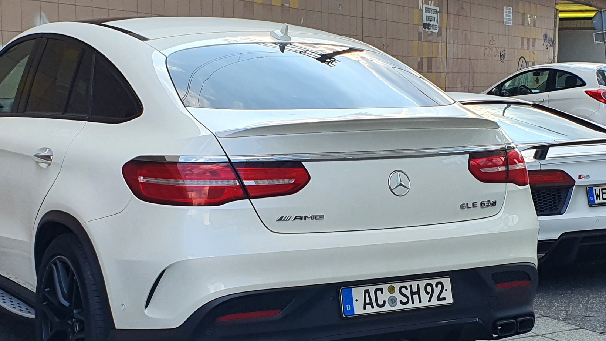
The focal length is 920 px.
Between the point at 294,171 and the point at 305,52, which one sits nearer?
the point at 294,171

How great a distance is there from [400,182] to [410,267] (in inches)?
12.6

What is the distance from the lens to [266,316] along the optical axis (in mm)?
3171

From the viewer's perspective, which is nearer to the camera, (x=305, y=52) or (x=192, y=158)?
(x=192, y=158)

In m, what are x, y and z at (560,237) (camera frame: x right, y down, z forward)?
(1.68, 0.44, 5.97)

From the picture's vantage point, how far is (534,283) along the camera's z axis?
3735mm

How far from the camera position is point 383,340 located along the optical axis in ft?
11.1

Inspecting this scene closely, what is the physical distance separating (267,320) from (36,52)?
216 centimetres

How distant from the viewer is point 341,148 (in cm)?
334

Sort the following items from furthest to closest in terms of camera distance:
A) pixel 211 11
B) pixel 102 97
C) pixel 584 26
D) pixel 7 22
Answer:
pixel 584 26, pixel 211 11, pixel 7 22, pixel 102 97

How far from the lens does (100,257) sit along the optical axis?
3.37 meters

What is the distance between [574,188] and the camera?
6.05 meters

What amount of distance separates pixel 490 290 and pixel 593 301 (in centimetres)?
258

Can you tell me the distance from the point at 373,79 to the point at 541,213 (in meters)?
2.45

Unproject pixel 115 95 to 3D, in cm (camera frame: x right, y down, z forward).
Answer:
(-76, -31, 374)

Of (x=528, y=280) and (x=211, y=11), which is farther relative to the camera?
(x=211, y=11)

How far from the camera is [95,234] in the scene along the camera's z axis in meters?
3.41

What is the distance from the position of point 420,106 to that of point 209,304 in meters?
1.28

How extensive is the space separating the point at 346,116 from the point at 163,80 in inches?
29.0

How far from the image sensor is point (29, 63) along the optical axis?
461cm

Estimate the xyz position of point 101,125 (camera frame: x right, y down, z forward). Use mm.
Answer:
(-809, -178, 3689)

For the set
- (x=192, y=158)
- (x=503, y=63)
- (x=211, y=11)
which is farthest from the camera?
(x=503, y=63)

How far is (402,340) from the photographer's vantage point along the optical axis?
3454 millimetres
